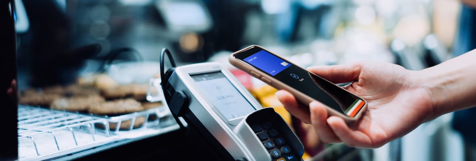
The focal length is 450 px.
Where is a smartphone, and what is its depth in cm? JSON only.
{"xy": [299, 82], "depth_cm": 43.8}
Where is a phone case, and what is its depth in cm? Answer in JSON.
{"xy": [290, 89], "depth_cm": 42.1}
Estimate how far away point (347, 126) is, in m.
0.415
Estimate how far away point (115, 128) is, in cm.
48.2
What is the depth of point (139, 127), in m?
0.502
